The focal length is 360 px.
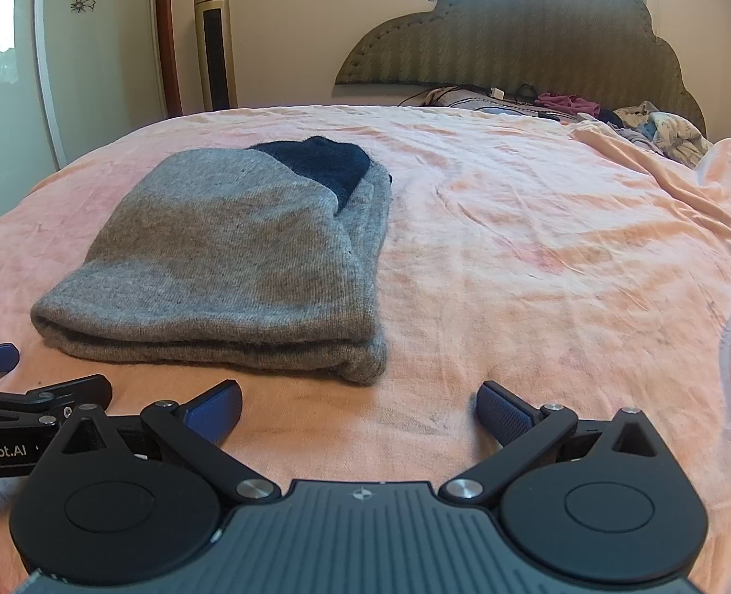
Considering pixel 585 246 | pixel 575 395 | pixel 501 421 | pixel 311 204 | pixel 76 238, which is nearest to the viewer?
pixel 501 421

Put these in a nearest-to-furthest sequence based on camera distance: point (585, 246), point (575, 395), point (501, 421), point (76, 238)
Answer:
point (501, 421) < point (575, 395) < point (585, 246) < point (76, 238)

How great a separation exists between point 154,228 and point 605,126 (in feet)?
2.704

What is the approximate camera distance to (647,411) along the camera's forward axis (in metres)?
0.121

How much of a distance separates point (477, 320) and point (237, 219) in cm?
14.7

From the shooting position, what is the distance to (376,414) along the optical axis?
135 millimetres

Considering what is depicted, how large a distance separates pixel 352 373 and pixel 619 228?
0.262m

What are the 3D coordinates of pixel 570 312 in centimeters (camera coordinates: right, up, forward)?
(11.4, -0.8, 17.5)

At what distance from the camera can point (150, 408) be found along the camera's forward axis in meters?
0.074

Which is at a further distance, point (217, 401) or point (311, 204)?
point (311, 204)

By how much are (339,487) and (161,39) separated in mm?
1733

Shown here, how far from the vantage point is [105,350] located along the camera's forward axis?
146 millimetres

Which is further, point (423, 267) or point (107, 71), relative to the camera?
point (107, 71)

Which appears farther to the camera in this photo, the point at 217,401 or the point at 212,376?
the point at 212,376

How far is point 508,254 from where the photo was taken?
0.729ft

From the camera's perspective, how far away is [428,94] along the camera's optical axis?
1228 millimetres

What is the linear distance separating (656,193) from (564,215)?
251 mm

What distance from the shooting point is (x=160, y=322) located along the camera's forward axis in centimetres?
14.3

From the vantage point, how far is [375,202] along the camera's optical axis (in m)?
0.246

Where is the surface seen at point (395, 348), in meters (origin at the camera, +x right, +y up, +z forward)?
(0.014, -0.023, 0.162)

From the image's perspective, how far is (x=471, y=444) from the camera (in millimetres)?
123

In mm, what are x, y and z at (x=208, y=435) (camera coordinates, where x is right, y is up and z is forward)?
(-47, -42, 94)

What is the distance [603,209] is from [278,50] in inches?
54.26
